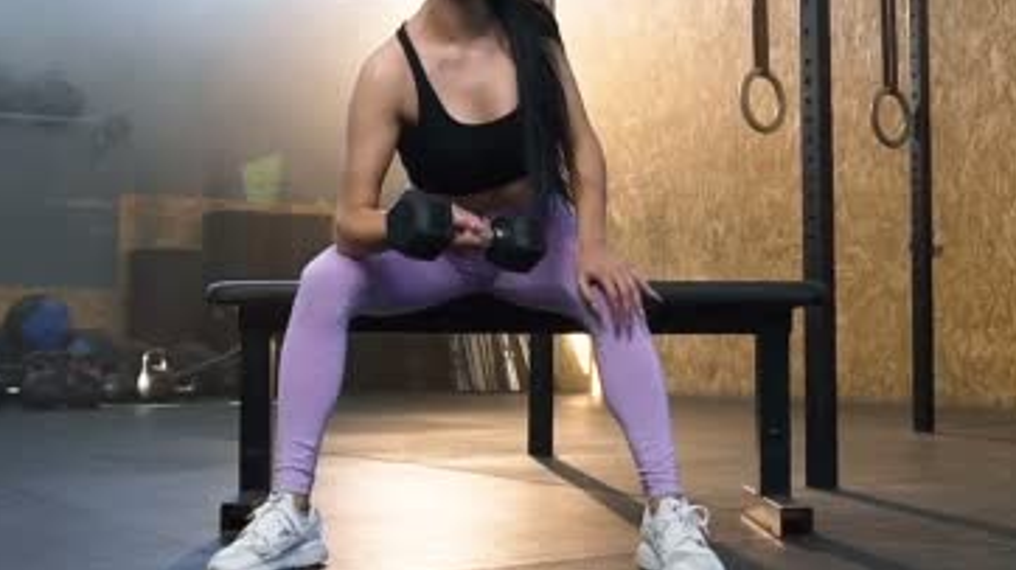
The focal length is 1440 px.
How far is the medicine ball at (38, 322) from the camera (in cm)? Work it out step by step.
Edges: (3, 327), (73, 327)
Actual size ≈ 31.2 cm
Size in pixels = 73 - 3 = 70 px
Depth = focal length · actual size / size in pixels = 1440 · 31.2 / 70 = 641.8 cm
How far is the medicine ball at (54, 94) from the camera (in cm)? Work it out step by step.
Edges: (28, 98), (86, 98)
Actual size ≈ 29.4 cm
Size in pixels = 86 - 28 = 58 px
Depth = focal length · actual size / size in pixels = 1440 · 29.4 / 58 = 729.9 cm
